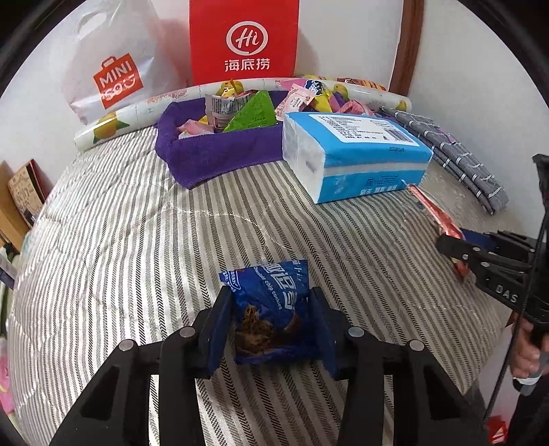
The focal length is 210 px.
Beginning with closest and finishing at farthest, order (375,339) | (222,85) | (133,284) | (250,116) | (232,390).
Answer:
1. (375,339)
2. (232,390)
3. (133,284)
4. (250,116)
5. (222,85)

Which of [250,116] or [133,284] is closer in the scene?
[133,284]

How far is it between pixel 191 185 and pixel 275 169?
90mm

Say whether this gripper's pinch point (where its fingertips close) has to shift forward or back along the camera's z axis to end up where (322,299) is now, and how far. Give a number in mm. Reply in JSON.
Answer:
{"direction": "back", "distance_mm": 32}

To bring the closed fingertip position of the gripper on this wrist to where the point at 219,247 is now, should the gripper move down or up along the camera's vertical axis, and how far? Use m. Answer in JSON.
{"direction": "up", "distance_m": 0.028}

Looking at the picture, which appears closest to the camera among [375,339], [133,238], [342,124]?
[375,339]

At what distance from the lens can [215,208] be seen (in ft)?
0.581

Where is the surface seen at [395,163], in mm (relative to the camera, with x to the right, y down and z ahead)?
(122, -73, 172)

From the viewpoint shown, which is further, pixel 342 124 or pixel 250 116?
pixel 250 116

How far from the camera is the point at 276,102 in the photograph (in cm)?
35.0

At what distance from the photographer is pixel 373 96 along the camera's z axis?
1.344 feet

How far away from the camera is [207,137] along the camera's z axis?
0.612 feet

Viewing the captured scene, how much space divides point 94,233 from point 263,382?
0.646 feet

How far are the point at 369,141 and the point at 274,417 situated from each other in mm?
210

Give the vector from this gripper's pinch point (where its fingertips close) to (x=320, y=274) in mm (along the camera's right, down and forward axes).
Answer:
(34, -10, 10)

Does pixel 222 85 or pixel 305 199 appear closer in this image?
pixel 305 199

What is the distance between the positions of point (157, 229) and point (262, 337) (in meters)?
0.124

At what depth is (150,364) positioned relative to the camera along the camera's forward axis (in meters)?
0.060

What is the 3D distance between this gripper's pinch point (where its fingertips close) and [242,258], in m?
0.032

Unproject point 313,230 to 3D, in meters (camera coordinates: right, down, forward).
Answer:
(0.033, -0.006, 0.164)

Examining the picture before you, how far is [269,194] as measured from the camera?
0.191m

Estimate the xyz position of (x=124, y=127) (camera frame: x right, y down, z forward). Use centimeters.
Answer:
(-27.3, -20.7, 28.2)

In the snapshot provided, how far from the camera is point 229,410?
0.083m

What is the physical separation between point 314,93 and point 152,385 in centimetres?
39.5

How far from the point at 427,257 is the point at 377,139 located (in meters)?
0.117

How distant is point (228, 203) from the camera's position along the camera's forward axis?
180mm

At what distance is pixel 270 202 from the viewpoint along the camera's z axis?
0.183m
